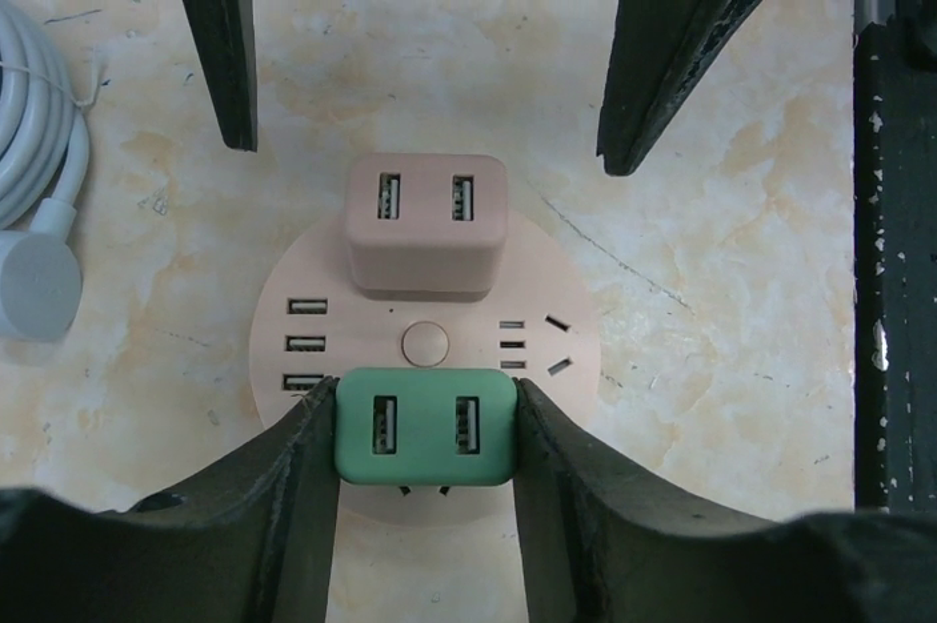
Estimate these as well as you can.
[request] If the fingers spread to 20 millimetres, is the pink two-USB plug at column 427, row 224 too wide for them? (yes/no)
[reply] yes
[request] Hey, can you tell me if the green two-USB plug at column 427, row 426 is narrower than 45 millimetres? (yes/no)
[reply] yes
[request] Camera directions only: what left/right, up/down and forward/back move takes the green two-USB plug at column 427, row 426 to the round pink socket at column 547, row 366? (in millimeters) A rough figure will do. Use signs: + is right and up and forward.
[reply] [37, 9, 52]
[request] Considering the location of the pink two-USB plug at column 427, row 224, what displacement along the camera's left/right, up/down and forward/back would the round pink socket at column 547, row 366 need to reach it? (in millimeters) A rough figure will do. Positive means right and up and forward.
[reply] [-37, 37, -41]
